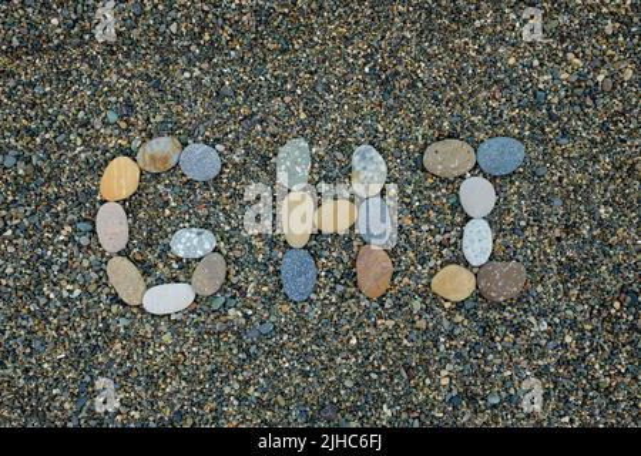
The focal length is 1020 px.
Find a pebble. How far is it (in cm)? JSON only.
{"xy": [449, 158], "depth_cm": 78.2}
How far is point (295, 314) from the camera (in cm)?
78.1
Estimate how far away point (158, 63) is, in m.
0.79
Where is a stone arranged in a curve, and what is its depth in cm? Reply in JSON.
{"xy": [373, 271], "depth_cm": 77.7}
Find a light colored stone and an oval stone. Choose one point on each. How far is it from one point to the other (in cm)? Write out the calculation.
Light colored stone: pixel (168, 298), depth ≈ 78.2 cm
Oval stone: pixel (298, 218), depth ≈ 78.4 cm
Offset in the image plane ≈ 11.7 cm
Depth offset = 78.4 − 78.2 = 0.2 cm
Total distance = √(offset in the image plane² + depth offset²) = √(11.7² + 0.2²) = 11.7 cm
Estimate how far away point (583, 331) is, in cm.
77.8
